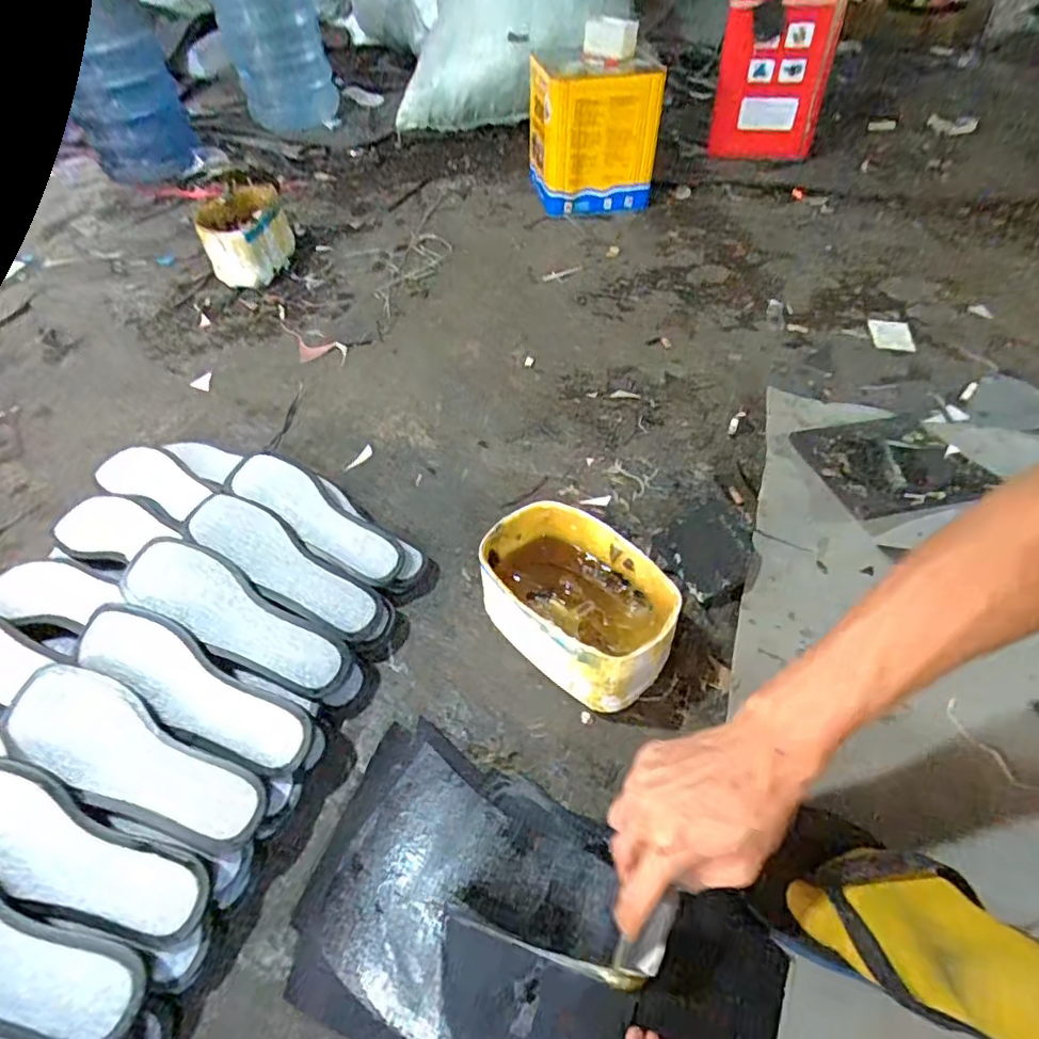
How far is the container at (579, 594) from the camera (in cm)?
60.8
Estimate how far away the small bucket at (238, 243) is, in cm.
119.5
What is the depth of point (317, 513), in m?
0.681
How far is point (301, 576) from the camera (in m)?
0.631
